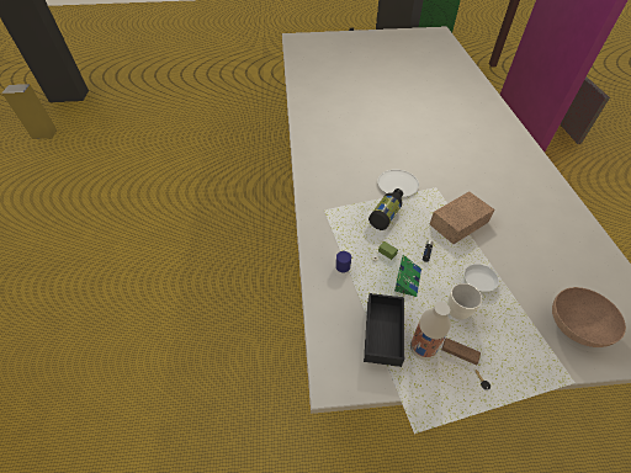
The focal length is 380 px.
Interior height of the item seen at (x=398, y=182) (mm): 7
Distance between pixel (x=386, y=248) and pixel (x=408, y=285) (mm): 124
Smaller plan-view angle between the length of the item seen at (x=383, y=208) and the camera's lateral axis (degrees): 58
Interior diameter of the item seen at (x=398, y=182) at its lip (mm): 126
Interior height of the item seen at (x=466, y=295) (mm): 63
